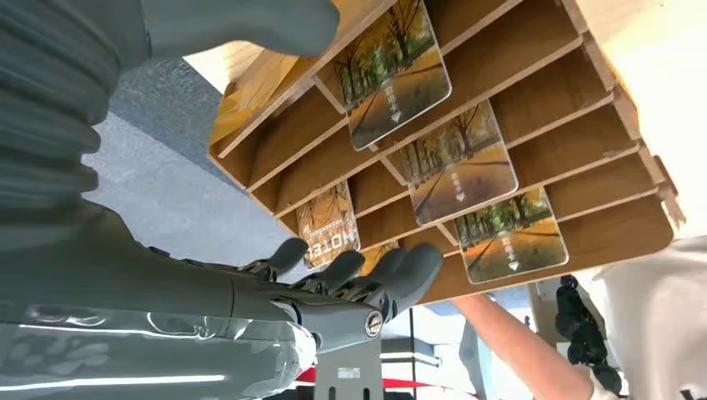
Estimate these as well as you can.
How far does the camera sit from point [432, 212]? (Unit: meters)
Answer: 0.148 meters
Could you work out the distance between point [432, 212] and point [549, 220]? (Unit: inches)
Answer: 1.9 inches
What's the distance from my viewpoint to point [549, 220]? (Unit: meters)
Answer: 0.146 meters
